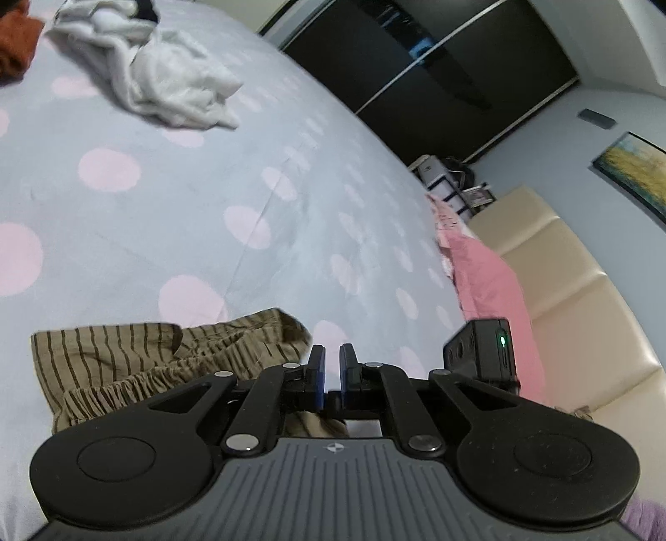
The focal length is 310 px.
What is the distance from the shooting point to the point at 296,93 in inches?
35.35

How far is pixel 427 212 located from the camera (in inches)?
49.83

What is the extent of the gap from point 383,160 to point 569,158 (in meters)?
1.338

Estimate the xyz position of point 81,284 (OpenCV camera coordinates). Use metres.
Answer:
(-0.196, 0.005, 0.182)

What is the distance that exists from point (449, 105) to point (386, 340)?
2328mm

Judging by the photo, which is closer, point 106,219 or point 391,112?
point 106,219

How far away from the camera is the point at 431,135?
2.247 metres

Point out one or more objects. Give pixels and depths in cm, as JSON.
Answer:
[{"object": "polka-dot bed sheet", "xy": [207, 187], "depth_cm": 35.1}, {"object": "white garment", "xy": [166, 87], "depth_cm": 31.4}, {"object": "pink blanket", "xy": [487, 283], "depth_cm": 91.9}]

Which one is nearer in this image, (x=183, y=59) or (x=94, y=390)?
(x=94, y=390)

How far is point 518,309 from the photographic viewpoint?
0.889 metres

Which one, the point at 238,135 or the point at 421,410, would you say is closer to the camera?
the point at 421,410

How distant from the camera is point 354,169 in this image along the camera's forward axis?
0.841 m

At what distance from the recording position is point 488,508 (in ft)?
0.126

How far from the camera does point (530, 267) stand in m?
1.216

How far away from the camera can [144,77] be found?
0.919ft

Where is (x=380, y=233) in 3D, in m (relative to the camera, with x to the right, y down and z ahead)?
(0.104, -0.101, 0.698)

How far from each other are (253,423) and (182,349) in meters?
0.181

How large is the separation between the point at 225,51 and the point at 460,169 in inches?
69.47
